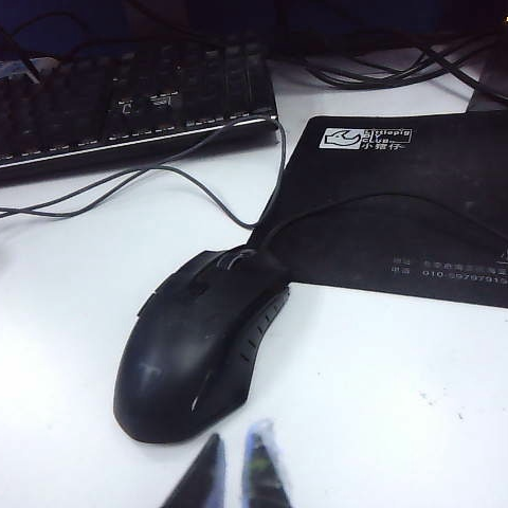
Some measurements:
The real-world width of the mouse seen at column 187, row 359 is close to 6.2 centimetres.
